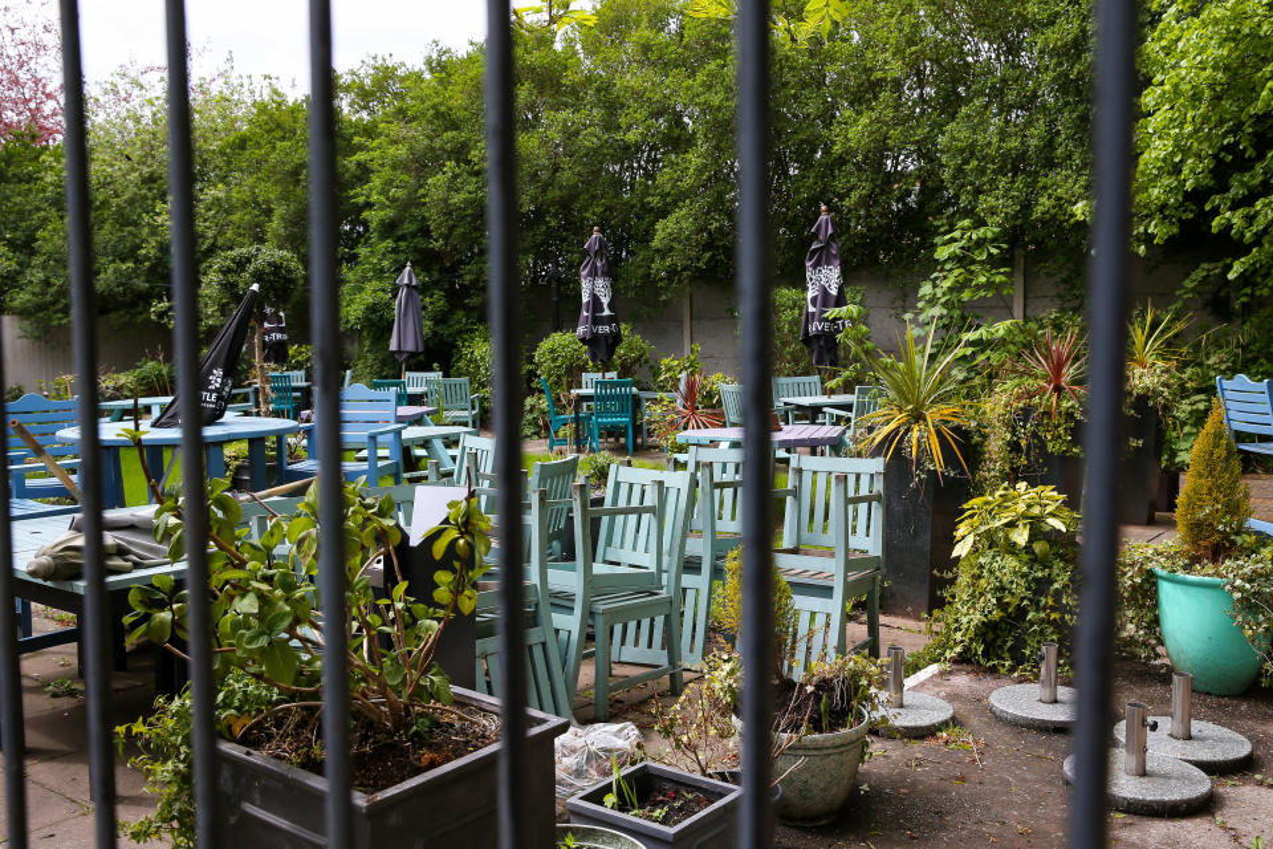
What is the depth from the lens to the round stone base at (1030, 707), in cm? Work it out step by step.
Edges: (988, 703), (1076, 709)
True span across the view ≈ 30.8 cm
Span in the image = √((1076 - 988)² + (709 - 703)²) = 88 px
Focal length ≈ 990 px
Distance from the camera = focal length · true span / span in the image = 990 · 30.8 / 88 = 346.5 cm
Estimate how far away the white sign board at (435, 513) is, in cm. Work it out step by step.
Edges: (465, 486), (409, 546)
True span across the view ≈ 24.8 cm
Span in the image = √((465 - 409)² + (546 - 486)²) = 82 px
Distance from the camera = focal length · true span / span in the image = 990 · 24.8 / 82 = 299.4 cm
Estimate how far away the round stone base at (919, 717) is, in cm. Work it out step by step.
Edges: (876, 711), (953, 717)
True span across the view ≈ 26.4 cm
Span in the image = √((953 - 876)² + (717 - 711)²) = 77 px
Distance from the camera = focal length · true span / span in the image = 990 · 26.4 / 77 = 339.4 cm
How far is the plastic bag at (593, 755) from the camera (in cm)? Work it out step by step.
Edges: (554, 754), (643, 754)
True span across the view ≈ 25.7 cm
Span in the image = 643 - 554 = 89 px
Distance from the camera = focal length · true span / span in the image = 990 · 25.7 / 89 = 285.9 cm
